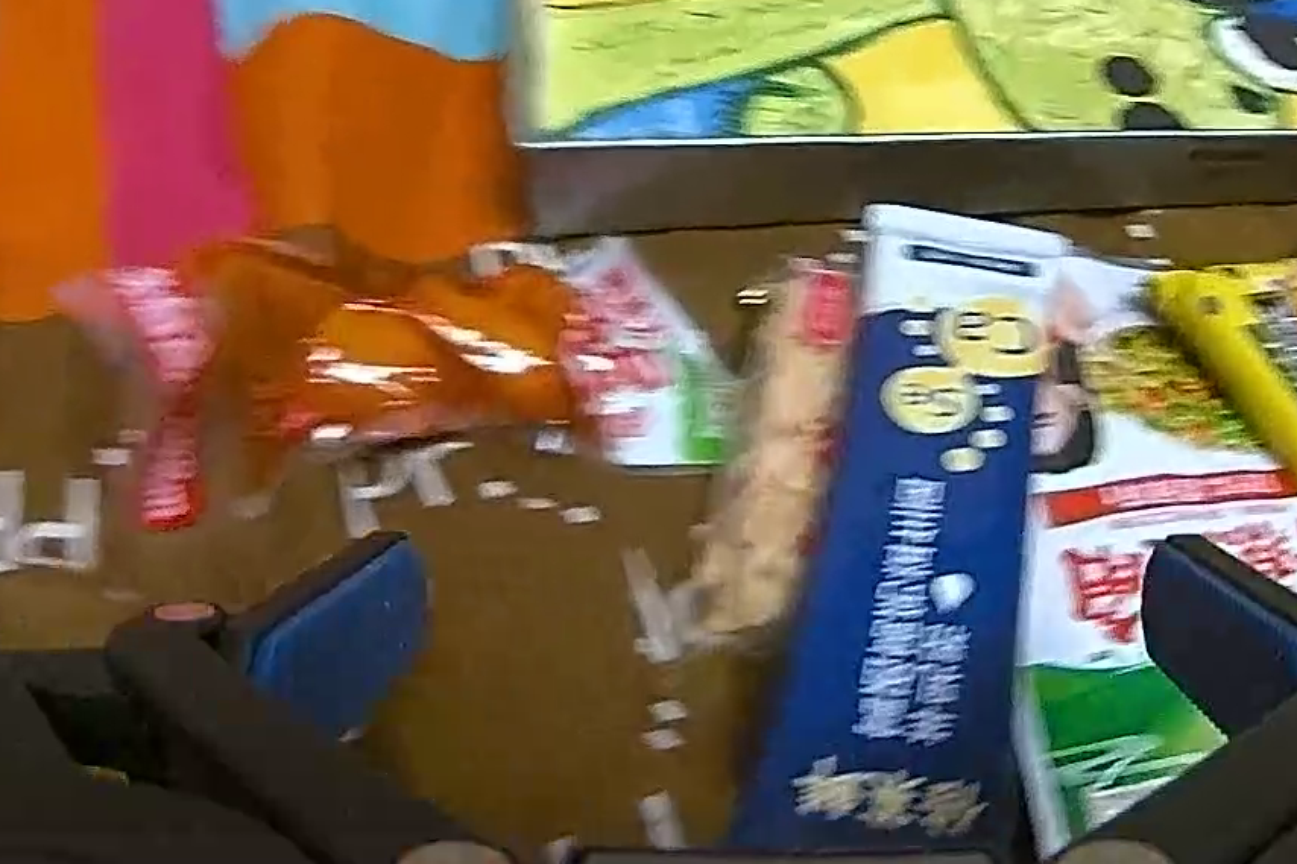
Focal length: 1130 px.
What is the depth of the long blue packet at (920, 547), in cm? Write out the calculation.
Physical size: about 3.6 cm
Edges: (819, 525), (1020, 569)
Size in the image = sqrt((1020 - 819)^2 + (569 - 525)^2) = 206 px
Depth = focal length * physical size / size in the image = 1130 * 3.6 / 206 = 19.7 cm
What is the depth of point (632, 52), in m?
0.326
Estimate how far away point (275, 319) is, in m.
0.209
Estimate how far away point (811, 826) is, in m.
0.157
